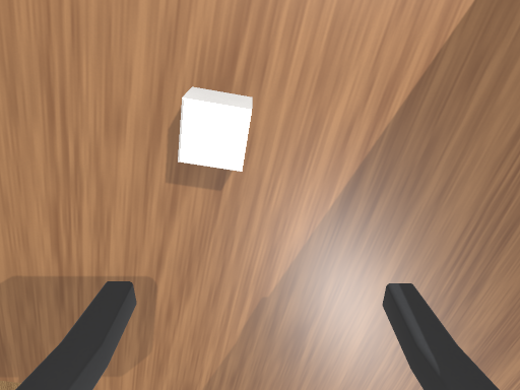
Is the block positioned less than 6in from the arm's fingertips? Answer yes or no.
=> yes
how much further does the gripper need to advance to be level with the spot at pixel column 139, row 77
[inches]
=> roughly 2.9in
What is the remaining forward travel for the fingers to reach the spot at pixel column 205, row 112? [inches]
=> roughly 2.0in
